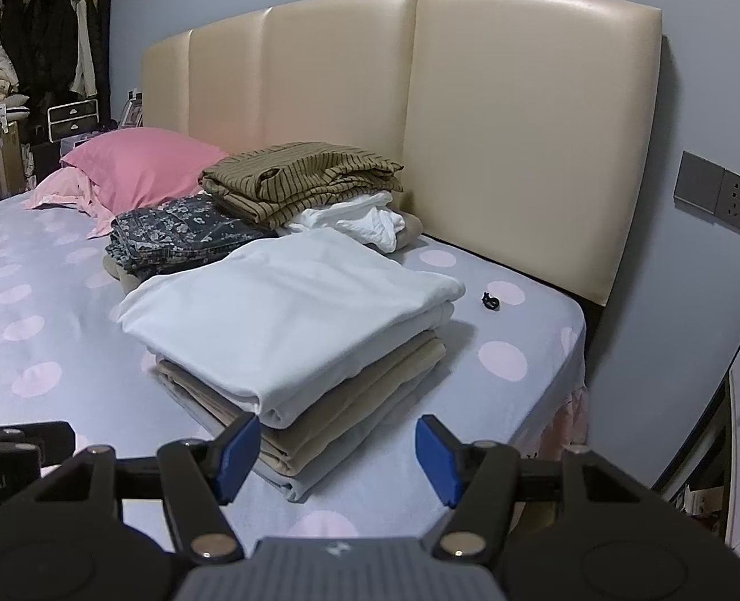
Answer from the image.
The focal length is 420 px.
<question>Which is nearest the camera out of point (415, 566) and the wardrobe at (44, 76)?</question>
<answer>Point (415, 566) is nearer.</answer>
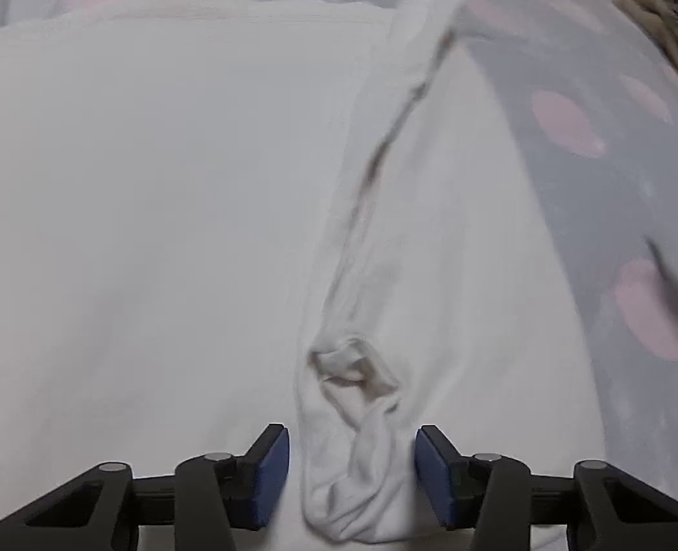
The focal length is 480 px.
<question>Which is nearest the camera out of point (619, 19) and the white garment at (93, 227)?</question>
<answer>The white garment at (93, 227) is nearer.</answer>
